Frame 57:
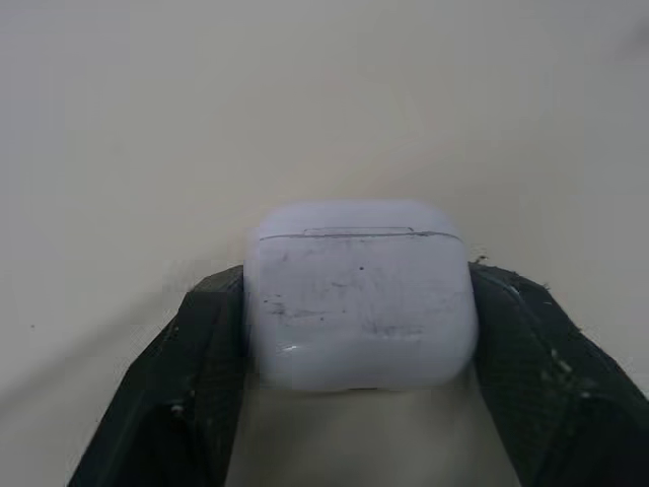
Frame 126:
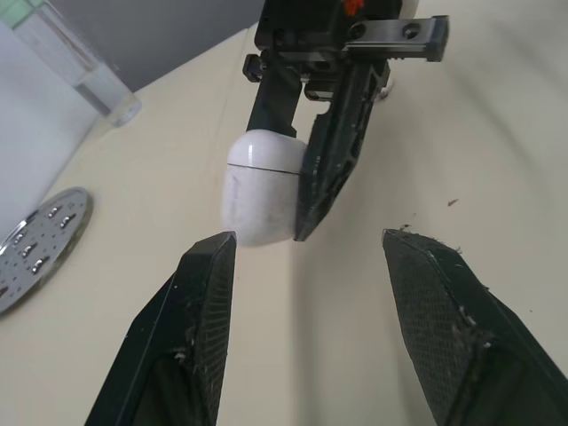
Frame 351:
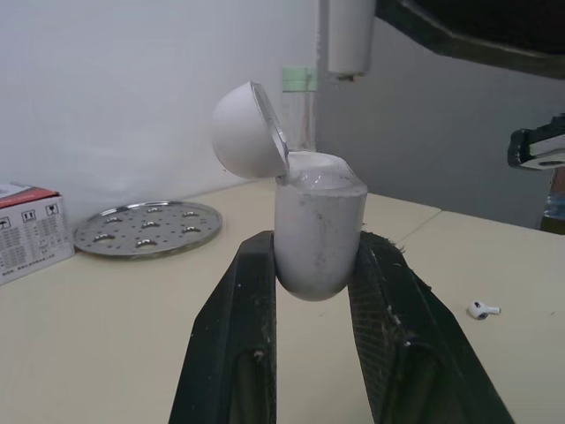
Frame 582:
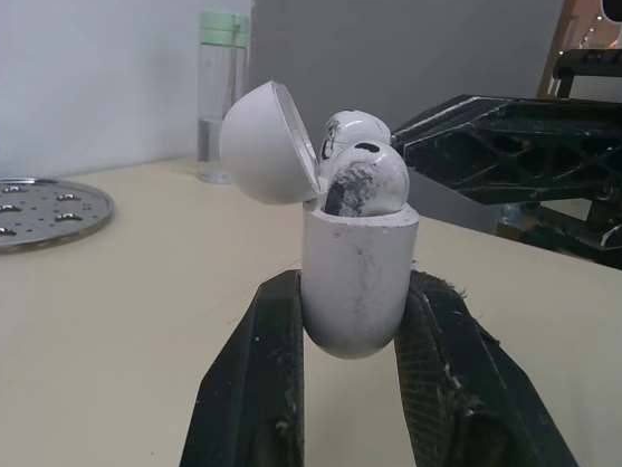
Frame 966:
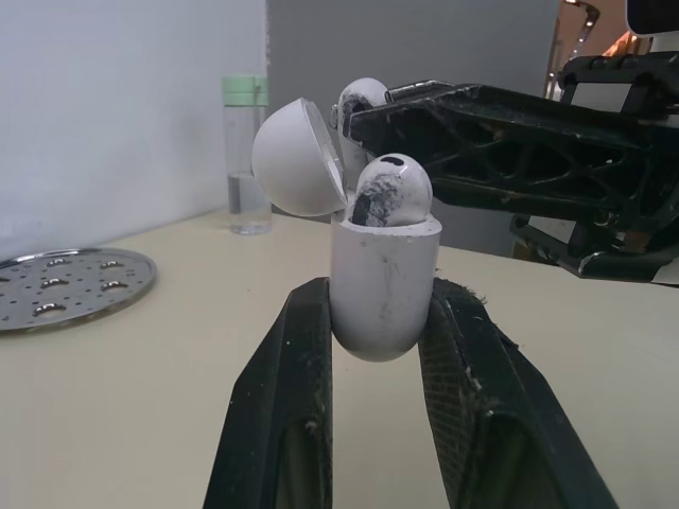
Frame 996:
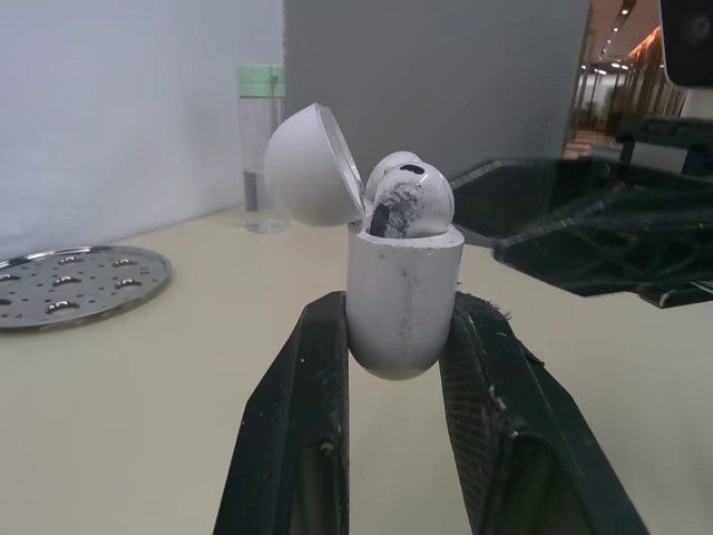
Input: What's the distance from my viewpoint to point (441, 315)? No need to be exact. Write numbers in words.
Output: eight centimetres
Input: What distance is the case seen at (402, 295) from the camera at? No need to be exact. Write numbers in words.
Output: eight centimetres
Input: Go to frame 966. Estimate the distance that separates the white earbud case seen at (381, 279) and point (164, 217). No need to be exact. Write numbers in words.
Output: seventy-three centimetres
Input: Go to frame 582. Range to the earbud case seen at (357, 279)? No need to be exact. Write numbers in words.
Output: seven centimetres
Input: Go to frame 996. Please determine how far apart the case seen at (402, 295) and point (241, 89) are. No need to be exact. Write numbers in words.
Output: sixty-eight centimetres
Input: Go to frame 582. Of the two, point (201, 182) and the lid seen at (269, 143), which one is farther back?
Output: point (201, 182)
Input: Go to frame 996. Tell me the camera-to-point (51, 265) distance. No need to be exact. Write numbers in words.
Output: fifty-one centimetres
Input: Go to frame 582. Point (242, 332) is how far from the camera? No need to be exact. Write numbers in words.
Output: seven centimetres
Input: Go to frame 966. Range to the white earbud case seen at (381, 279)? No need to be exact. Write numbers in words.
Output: eight centimetres
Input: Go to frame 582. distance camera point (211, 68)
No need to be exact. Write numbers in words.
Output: sixty-seven centimetres
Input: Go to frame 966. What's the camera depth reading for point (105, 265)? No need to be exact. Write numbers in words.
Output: fifty-two centimetres
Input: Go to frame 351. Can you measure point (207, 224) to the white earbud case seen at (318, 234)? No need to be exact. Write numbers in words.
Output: forty-six centimetres
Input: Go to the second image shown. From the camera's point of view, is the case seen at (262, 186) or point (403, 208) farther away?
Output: point (403, 208)
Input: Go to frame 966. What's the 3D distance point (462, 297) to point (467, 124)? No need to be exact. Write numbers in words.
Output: four centimetres
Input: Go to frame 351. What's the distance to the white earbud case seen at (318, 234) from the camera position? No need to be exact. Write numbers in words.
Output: eight centimetres
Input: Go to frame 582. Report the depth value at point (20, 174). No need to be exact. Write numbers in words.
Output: sixty-one centimetres
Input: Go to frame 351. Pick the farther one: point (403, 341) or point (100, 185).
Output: point (100, 185)
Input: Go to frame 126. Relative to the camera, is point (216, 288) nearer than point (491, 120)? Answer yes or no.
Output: yes
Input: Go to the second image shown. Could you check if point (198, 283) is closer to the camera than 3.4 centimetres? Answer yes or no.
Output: no
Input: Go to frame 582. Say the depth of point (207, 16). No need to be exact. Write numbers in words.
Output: sixty-five centimetres
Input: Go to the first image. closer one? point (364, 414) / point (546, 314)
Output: point (546, 314)
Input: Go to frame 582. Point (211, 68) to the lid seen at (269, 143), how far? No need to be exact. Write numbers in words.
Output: sixty-six centimetres
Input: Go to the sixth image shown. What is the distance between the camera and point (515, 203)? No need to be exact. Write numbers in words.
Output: fourteen centimetres
